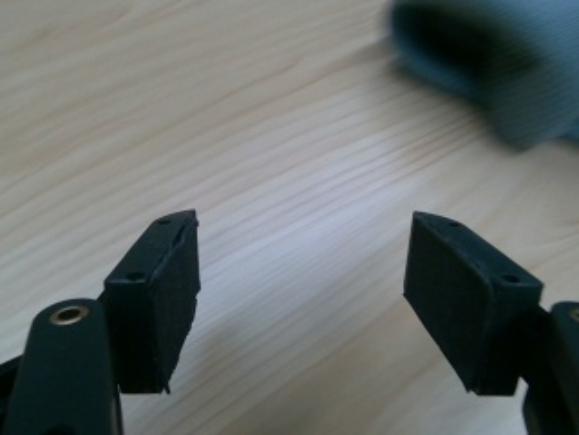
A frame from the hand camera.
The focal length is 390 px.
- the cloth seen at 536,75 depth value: 156 mm
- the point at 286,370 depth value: 115 mm
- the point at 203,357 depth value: 115 mm
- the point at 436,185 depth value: 158 mm
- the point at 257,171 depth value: 156 mm
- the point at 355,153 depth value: 165 mm
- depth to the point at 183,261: 86 mm
